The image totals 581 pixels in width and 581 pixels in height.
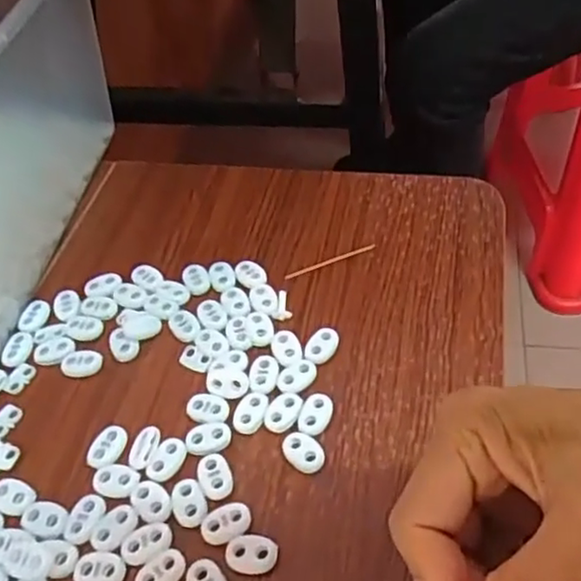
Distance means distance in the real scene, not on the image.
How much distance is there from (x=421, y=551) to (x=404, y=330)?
0.172m

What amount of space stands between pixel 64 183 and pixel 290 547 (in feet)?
1.006

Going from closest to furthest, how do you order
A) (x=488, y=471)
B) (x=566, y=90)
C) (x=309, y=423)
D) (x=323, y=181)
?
(x=488, y=471)
(x=309, y=423)
(x=323, y=181)
(x=566, y=90)

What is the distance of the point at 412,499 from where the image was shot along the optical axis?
20.6 cm

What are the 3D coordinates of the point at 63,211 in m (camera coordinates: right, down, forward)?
(-0.158, -0.056, 0.456)

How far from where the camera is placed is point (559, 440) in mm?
198

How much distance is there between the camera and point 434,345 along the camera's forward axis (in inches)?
13.88

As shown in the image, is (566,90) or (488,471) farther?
(566,90)

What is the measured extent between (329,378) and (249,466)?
0.063 meters

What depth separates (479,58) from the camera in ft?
2.185

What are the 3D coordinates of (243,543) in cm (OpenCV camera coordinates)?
(-2.1, 11.2, 29.3)

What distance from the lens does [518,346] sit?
0.934 m

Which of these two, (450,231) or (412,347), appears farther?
(450,231)

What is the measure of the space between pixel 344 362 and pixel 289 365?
0.031 meters

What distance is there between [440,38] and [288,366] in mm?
482

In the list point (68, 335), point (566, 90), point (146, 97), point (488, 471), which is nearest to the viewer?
point (488, 471)

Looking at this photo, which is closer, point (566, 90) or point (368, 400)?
point (368, 400)

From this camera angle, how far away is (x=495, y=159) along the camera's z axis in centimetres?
101.1

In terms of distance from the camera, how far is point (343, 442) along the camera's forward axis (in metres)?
0.323

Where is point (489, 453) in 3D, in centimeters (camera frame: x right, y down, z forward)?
(6.4, 5.2, 20.5)

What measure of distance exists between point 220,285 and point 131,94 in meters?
0.290

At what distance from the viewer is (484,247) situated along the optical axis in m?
0.392

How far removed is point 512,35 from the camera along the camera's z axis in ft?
2.168
